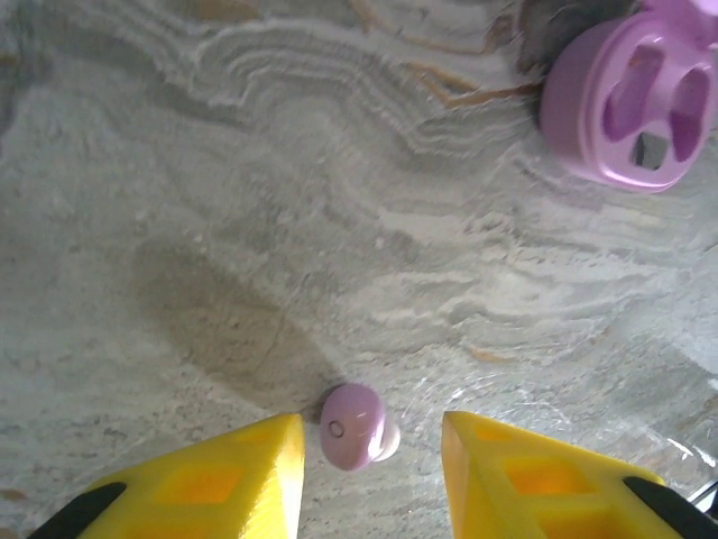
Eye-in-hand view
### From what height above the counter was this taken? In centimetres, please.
8.6 centimetres

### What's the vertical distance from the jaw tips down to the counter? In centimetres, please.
2.2 centimetres

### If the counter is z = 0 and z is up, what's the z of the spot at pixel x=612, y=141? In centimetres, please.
1.8 centimetres

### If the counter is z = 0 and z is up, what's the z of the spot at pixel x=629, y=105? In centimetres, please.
1.6 centimetres

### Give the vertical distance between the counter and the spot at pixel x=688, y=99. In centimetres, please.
1.5 centimetres

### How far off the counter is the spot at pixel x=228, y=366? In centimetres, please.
0.0 centimetres

